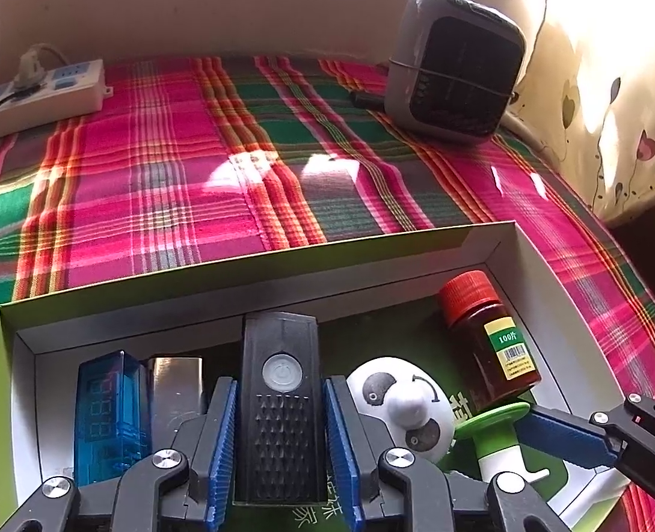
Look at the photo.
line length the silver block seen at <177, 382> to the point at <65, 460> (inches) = 2.1
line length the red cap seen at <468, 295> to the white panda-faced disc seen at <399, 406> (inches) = 2.4
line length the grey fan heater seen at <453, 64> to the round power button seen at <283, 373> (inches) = 10.8
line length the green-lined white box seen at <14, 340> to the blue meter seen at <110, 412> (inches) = 2.0
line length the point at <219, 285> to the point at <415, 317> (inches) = 3.7
